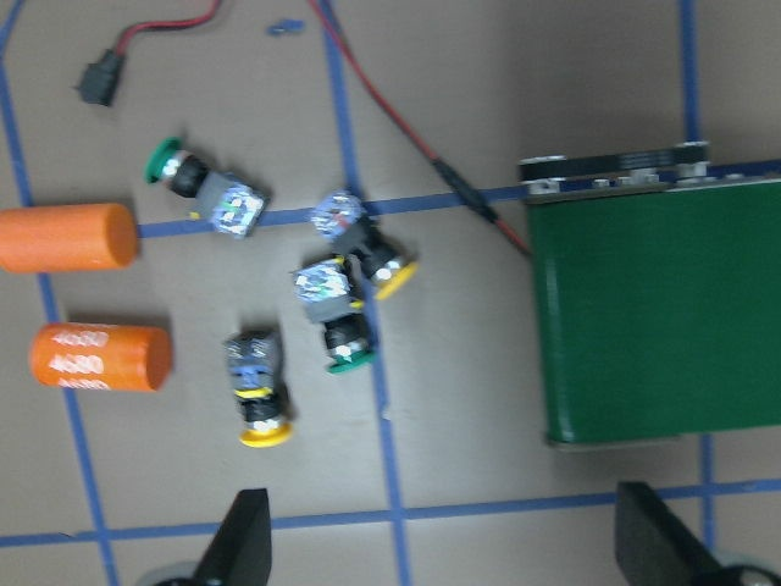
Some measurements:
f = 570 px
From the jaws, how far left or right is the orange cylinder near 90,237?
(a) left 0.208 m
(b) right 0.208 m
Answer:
a
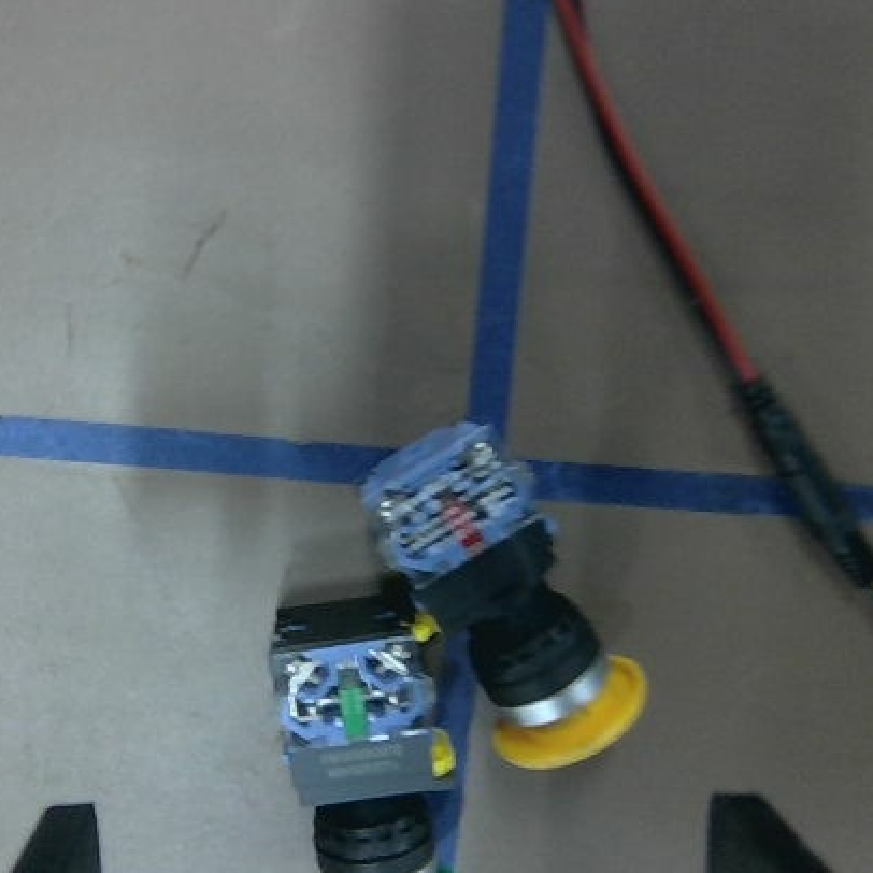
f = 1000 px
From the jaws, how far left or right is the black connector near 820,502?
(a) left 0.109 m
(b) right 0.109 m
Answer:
b
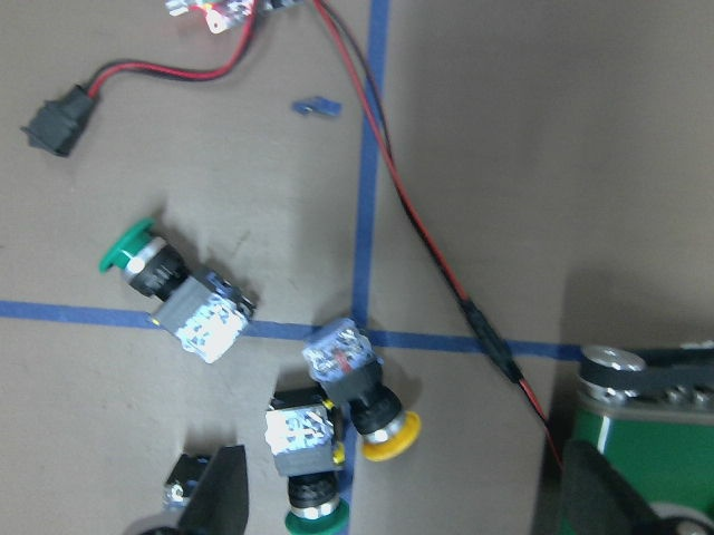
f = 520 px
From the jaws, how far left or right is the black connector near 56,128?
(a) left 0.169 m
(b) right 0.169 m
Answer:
a
